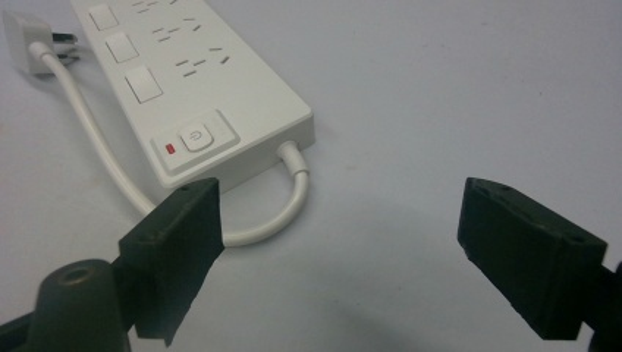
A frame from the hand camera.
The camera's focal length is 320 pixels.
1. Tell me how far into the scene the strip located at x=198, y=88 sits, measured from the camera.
183 millimetres
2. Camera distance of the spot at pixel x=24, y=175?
178 millimetres
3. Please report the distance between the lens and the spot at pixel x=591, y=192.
174 millimetres
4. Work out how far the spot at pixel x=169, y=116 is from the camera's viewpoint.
170 millimetres
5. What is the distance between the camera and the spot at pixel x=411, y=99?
214 millimetres
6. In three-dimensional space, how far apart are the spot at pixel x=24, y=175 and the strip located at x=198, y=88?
109 millimetres
